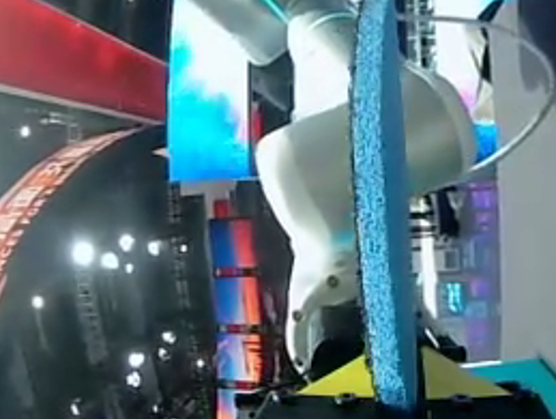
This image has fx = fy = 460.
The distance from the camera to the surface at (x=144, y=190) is 6.27 metres.
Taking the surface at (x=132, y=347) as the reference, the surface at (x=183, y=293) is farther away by 1.09 metres.
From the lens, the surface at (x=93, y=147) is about 5.16 metres away.
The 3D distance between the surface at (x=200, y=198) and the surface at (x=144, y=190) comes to 0.94 metres.
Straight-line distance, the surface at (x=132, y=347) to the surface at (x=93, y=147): 2.64 metres.
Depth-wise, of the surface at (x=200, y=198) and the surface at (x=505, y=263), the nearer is the surface at (x=505, y=263).
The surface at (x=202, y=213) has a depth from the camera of 6.85 metres.
